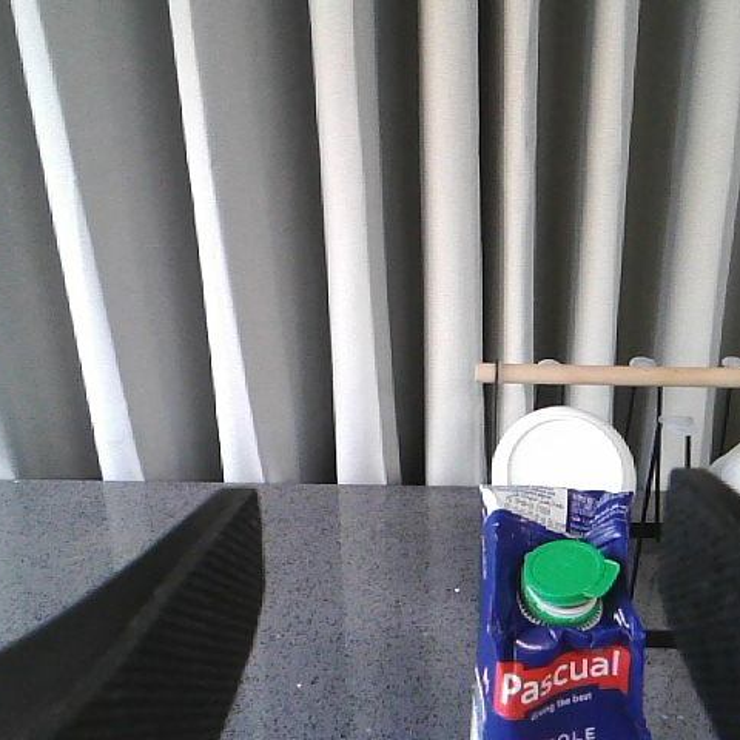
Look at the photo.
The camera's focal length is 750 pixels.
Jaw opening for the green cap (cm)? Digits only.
3.1
